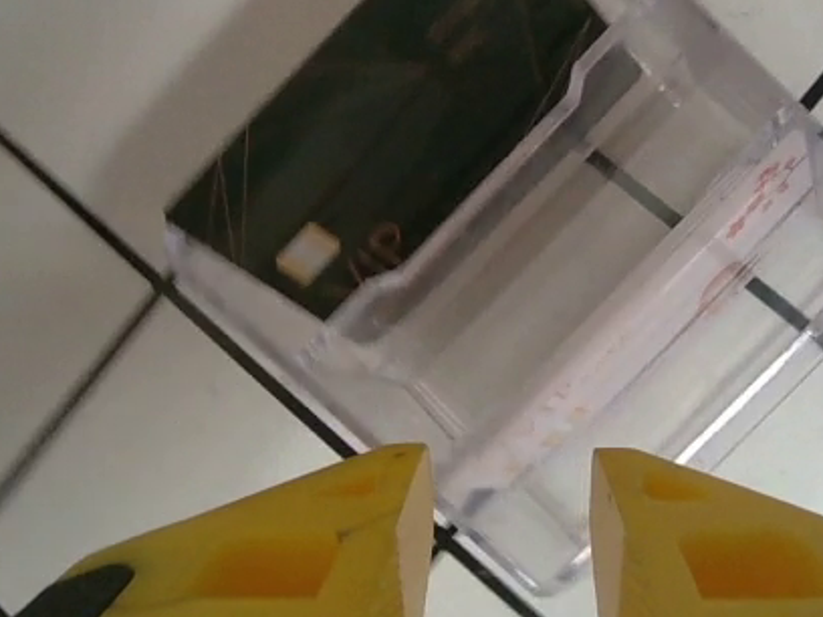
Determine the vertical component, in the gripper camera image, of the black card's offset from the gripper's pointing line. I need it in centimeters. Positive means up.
+1.7

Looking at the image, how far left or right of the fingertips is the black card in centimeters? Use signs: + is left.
+2.2

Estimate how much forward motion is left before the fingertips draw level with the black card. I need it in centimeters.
7.4

